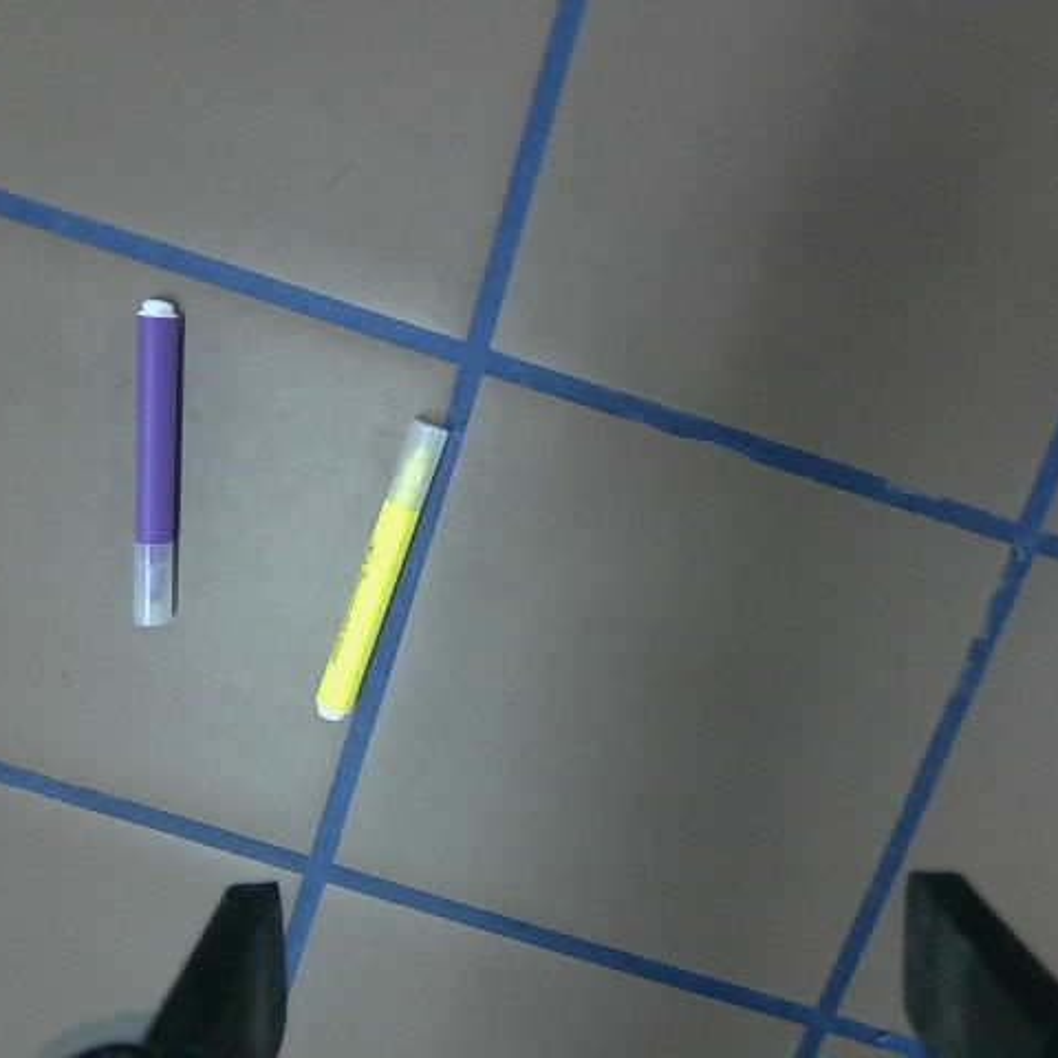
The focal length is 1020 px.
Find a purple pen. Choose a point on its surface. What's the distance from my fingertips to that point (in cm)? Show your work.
Where the fingertips would meet: at (587, 899), depth ~ 16.0 cm
Purple pen: at (157, 325), depth ~ 40.2 cm
Forward = object depth - fingertip depth = 40.2 - 16.0 = 24.2 cm
Right of the fingertips ~ -15.0 cm
Down from the fingertips ~ -13.9 cm
Distance = sqrt(forward**2 + right**2 + down**2) = sqrt(24.2**2 + (-15.0)**2 + (-13.9)**2) = 31.7 cm
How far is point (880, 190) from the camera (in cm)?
39.9
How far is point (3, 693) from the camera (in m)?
0.447
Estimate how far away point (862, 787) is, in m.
0.450
